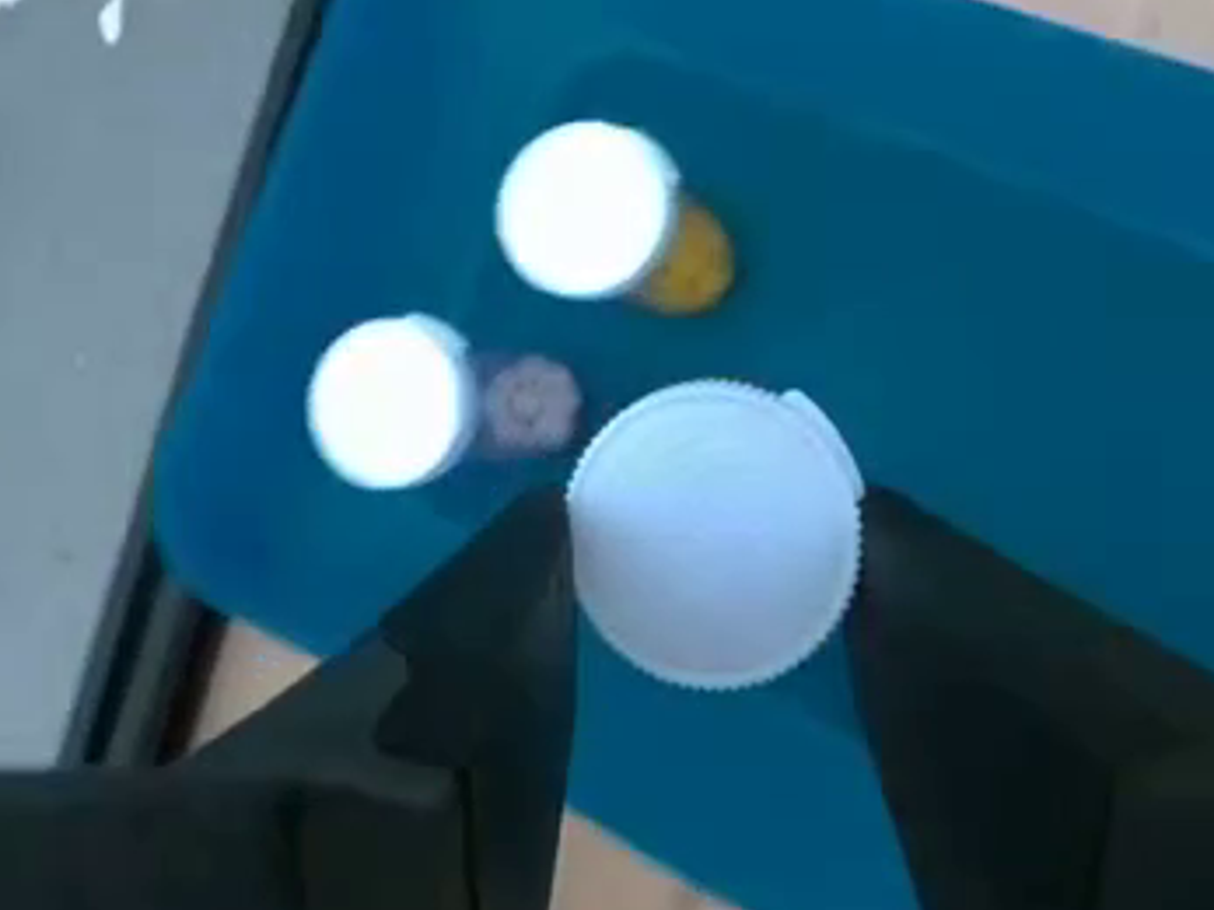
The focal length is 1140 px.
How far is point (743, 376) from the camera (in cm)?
22.0
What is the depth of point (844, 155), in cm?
21.7
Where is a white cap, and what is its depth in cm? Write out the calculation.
Position in the image: (708, 526)
Endpoints: (715, 383), (715, 691)
Size in the image = 691 - 383 = 308 px
True size ≈ 2.7 cm
Distance from the camera = focal length × true size / size in the image = 1140 × 2.7 / 308 = 10.0 cm
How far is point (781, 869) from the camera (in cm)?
15.7
